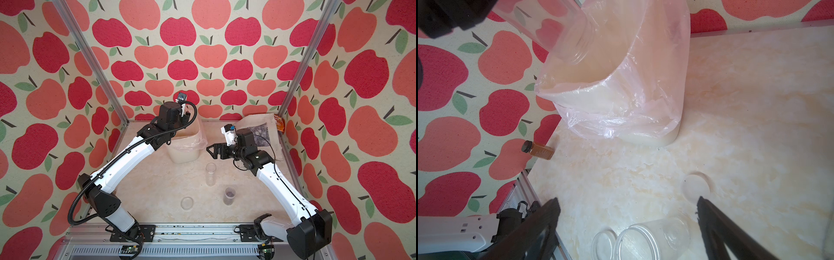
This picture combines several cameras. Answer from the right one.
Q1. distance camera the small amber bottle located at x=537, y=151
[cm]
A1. about 57.0cm

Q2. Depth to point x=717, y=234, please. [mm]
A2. about 78mm

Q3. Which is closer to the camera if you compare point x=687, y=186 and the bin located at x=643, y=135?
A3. the bin located at x=643, y=135

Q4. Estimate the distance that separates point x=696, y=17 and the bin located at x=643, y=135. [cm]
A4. about 44.9cm

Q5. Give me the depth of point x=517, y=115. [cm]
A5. about 62.0cm

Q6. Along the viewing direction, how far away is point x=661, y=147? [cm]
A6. about 38.1cm

